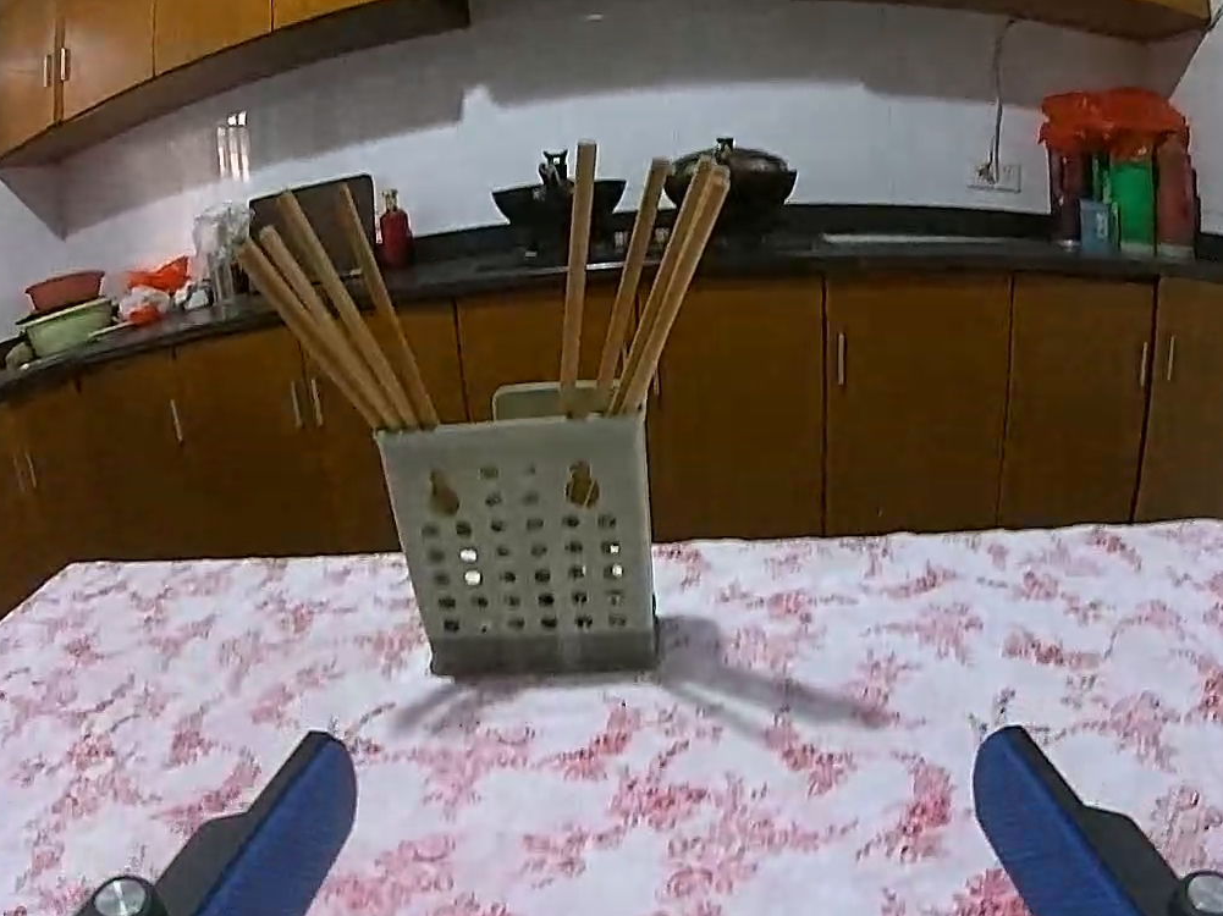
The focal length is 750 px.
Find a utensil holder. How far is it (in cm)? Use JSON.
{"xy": [525, 520], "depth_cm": 37.0}
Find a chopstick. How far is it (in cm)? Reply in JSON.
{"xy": [695, 222], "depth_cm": 28.3}
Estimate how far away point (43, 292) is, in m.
1.690
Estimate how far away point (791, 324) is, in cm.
149.0
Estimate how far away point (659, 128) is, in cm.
183.8
